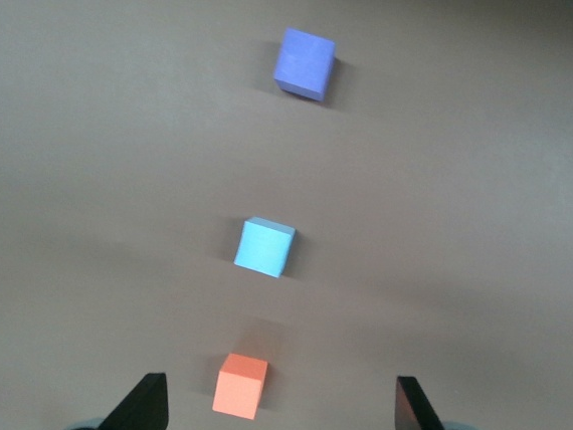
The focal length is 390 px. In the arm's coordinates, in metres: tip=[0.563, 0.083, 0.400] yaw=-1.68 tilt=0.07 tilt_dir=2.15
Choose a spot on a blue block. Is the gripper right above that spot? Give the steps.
Blue block: pixel (307, 55)
Going straight down, the gripper lands at: (315, 239)
Offset right in the picture ≈ -0.004 m
Offset up in the picture ≈ 0.231 m
Picture right, in the arm's axes = (cos(yaw), sin(yaw)) = (cos(-1.68), sin(-1.68)) = (-0.109, -0.994)
Picture up, in the arm's axes = (-sin(yaw), cos(yaw)) = (0.994, -0.109)
Move = offset right × picture right + offset up × picture up = -0.004 × (-0.109, -0.994) + 0.231 × (0.994, -0.109) = (0.230, -0.021) m
Goal = tip + move = (0.563, 0.083) + (0.230, -0.021) = (0.793, 0.062) m
Distance to move = √(0.230² + (-0.021)²) = 0.231 m
Lined up (within 0.02 m)? 0.231 ≥ 0.02, so no
